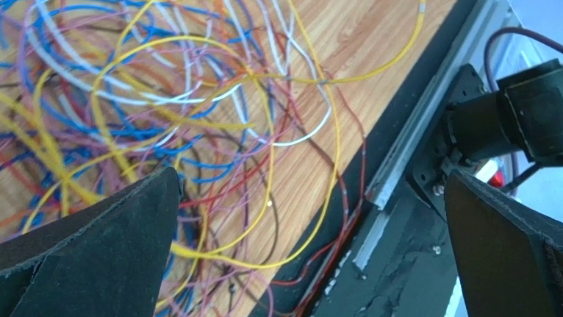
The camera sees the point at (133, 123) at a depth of 0.272 m.
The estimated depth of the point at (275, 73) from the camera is 0.359 m.
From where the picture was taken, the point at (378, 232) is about 0.389 m away.
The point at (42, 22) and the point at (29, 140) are 0.061 m apart.
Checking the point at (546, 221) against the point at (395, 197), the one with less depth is the point at (546, 221).
